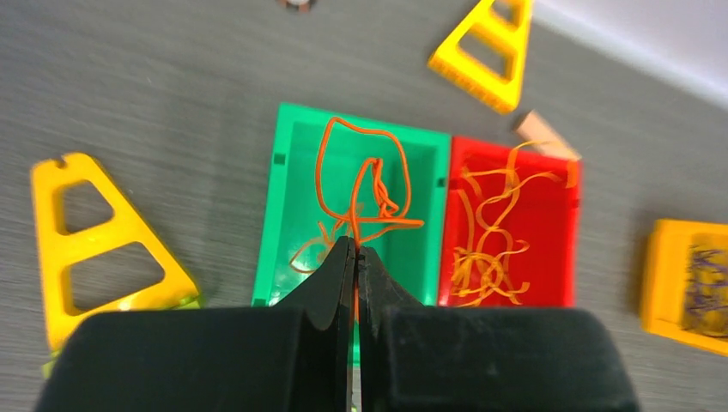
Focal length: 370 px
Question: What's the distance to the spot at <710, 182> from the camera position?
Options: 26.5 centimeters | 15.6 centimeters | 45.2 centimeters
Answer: 45.2 centimeters

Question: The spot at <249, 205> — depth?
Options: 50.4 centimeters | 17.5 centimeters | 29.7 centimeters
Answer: 29.7 centimeters

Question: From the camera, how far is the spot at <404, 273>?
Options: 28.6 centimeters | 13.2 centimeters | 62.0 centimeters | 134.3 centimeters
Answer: 28.6 centimeters

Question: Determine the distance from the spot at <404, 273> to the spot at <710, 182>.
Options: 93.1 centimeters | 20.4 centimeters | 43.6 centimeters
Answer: 43.6 centimeters

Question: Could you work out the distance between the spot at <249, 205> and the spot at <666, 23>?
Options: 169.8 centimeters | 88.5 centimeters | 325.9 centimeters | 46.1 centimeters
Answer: 46.1 centimeters

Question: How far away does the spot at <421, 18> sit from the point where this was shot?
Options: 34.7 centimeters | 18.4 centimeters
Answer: 34.7 centimeters

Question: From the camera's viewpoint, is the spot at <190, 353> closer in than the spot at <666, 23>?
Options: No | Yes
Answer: Yes

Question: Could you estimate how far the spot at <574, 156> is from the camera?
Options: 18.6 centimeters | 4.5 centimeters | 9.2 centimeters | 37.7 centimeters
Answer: 37.7 centimeters

